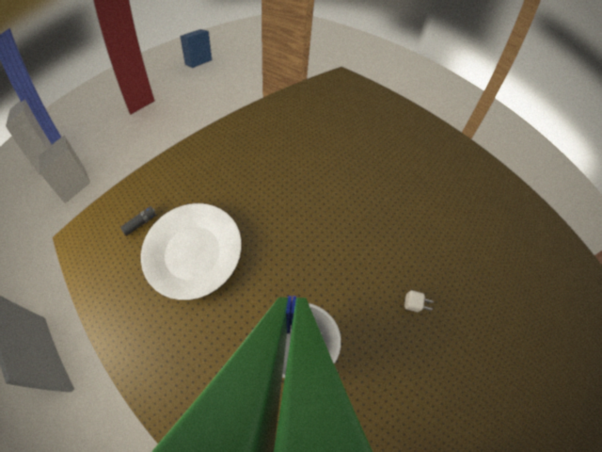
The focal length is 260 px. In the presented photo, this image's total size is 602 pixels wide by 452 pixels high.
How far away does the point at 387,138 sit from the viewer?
59.5 cm

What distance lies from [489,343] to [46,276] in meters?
2.187

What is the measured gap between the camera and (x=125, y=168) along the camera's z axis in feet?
5.491

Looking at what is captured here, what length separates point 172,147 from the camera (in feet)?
1.756

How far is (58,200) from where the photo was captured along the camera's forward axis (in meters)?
1.480

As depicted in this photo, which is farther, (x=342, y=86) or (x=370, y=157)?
(x=342, y=86)

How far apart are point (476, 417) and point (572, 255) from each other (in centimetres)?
55.4

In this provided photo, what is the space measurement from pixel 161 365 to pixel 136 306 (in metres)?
0.102

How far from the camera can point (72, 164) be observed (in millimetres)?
1365

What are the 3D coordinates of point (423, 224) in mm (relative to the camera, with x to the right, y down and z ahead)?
(233, -3, 466)

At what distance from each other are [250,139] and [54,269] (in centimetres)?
172.1

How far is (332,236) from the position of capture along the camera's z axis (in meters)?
0.439

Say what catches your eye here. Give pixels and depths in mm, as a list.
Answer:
- plate (191, 251): 401 mm
- plug (416, 301): 364 mm
- battery (138, 220): 408 mm

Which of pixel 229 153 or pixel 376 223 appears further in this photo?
pixel 229 153

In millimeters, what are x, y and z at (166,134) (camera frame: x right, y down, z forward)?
(-1109, -754, 1888)

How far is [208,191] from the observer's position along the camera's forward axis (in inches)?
18.61

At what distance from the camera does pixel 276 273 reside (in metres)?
0.397

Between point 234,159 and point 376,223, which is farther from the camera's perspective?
point 234,159
